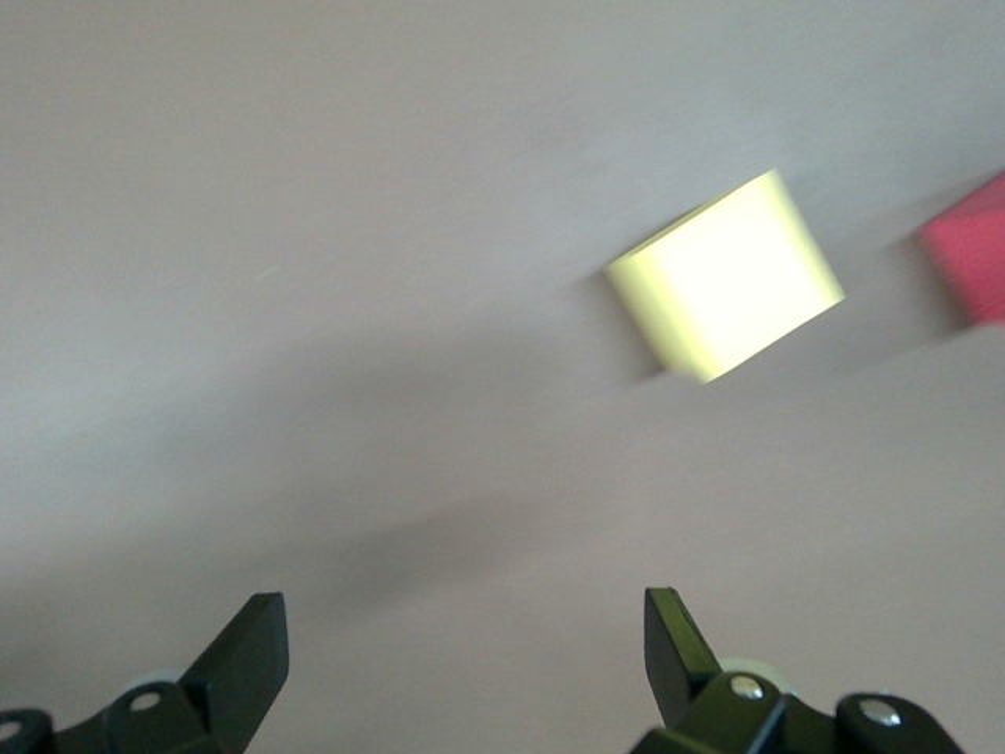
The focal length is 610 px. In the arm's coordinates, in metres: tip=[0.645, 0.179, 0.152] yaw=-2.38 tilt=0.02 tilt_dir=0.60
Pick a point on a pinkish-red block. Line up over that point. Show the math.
Pinkish-red block: pixel (964, 239)
Going straight down, the gripper lands at: (489, 460)
Offset right in the picture ≈ 0.229 m
Offset up in the picture ≈ 0.109 m
Picture right, in the arm's axes = (cos(yaw), sin(yaw)) = (cos(-2.38), sin(-2.38)) = (-0.724, -0.690)
Picture up, in the arm's axes = (-sin(yaw), cos(yaw)) = (0.690, -0.724)
Move = offset right × picture right + offset up × picture up = 0.229 × (-0.724, -0.690) + 0.109 × (0.690, -0.724) = (-0.091, -0.237) m
New position = tip + move = (0.645, 0.179) + (-0.091, -0.237) = (0.554, -0.058) m
Length of the move = √((-0.091)² + (-0.237)²) = 0.254 m
Lined up to begin with (within 0.02 m)? 0.254 ≥ 0.02, so no
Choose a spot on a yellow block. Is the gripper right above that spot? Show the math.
Yellow block: pixel (738, 274)
Going straight down, the gripper lands at: (489, 460)
Offset right in the picture ≈ 0.105 m
Offset up in the picture ≈ 0.092 m
Picture right, in the arm's axes = (cos(yaw), sin(yaw)) = (cos(-2.38), sin(-2.38)) = (-0.724, -0.690)
Picture up, in the arm's axes = (-sin(yaw), cos(yaw)) = (0.690, -0.724)
Move = offset right × picture right + offset up × picture up = 0.105 × (-0.724, -0.690) + 0.092 × (0.690, -0.724) = (-0.013, -0.139) m
New position = tip + move = (0.645, 0.179) + (-0.013, -0.139) = (0.632, 0.040) m
Length of the move = √((-0.013)² + (-0.139)²) = 0.140 m
Lined up (within 0.02 m)? 0.140 ≥ 0.02, so no
